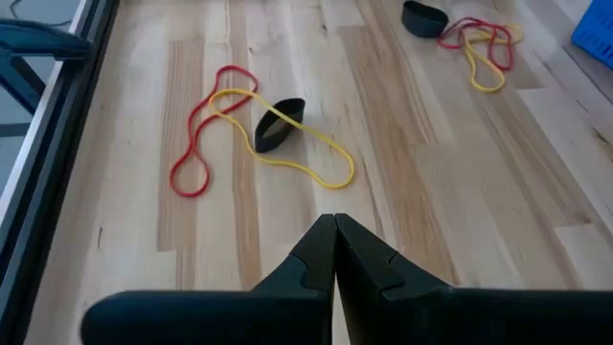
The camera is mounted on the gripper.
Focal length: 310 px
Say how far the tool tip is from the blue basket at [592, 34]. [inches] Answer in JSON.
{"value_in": 16.0}
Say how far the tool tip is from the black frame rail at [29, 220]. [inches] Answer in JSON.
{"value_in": 8.3}
